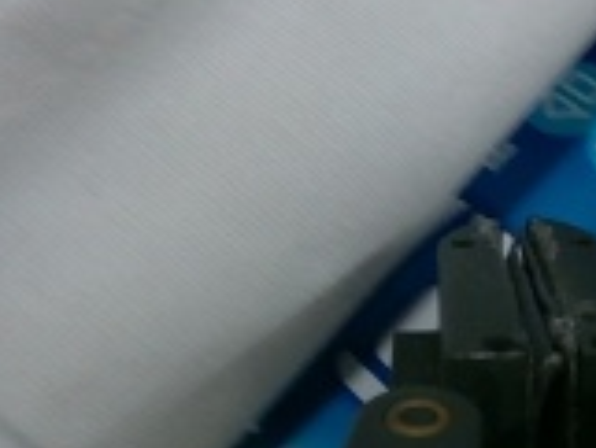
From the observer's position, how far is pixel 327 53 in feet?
0.415

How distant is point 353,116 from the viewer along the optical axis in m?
0.126

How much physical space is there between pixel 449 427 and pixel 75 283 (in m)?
0.074

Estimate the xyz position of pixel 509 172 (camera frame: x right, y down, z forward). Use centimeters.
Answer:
(3.5, -0.9, 13.0)

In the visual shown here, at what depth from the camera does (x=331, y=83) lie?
12.6 centimetres

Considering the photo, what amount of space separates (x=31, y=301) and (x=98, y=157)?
0.023 meters

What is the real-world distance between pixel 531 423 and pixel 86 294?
0.241ft

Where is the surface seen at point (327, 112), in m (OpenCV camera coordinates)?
(0.005, -0.017, 0.126)

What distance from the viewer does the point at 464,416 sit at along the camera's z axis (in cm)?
6.9

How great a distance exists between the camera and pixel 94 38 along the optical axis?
0.129m

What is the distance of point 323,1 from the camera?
0.418 ft

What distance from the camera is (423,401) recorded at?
0.072m

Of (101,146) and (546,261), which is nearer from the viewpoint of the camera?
(546,261)

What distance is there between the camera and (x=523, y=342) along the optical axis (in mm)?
78

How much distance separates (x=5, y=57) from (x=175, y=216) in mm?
33

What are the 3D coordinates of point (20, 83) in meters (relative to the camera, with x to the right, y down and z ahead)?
(-0.040, -0.021, 0.128)

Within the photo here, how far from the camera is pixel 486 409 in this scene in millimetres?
76

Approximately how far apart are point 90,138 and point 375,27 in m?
0.046
